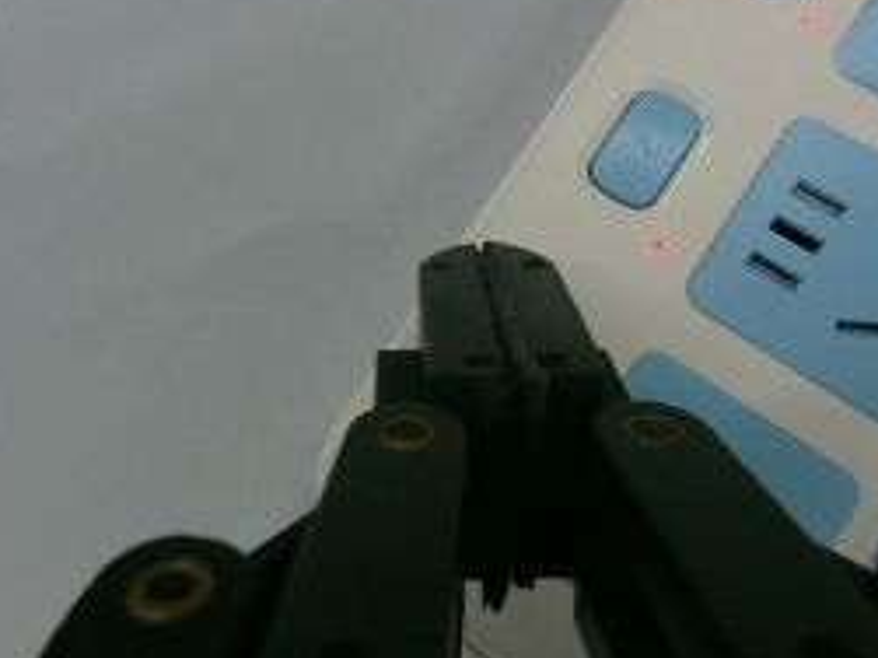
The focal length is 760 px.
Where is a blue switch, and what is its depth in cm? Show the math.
Location: (648, 148)
Edge pixels: (613, 194), (677, 98)
Size in pixels = sqrt((677 - 613)^2 + (194 - 98)^2) = 115 px
True size: about 1.8 cm
Depth = focal length * true size / size in pixels = 760 * 1.8 / 115 = 11.9 cm
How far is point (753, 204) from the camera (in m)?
0.11
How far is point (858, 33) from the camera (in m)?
0.11
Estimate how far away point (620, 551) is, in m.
0.07
